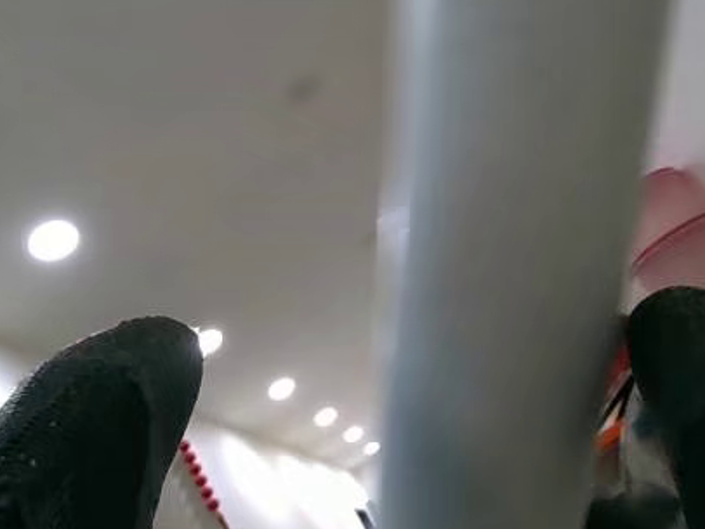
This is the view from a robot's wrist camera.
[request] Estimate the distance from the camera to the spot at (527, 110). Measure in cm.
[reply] 8.3 cm
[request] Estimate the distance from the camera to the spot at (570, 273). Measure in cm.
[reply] 8.6 cm
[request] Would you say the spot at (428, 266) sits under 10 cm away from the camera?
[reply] yes
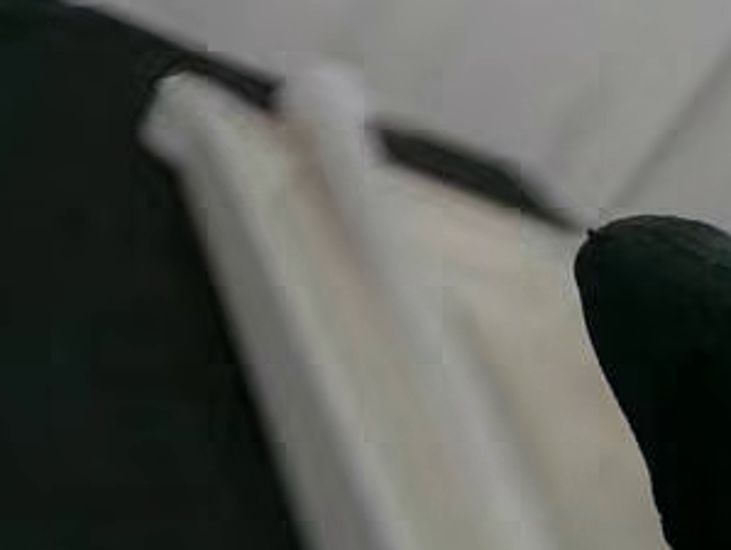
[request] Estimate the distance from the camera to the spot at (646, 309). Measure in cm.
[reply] 9.2 cm
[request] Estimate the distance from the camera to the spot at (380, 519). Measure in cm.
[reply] 37.3 cm
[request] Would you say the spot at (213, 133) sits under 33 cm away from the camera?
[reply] no
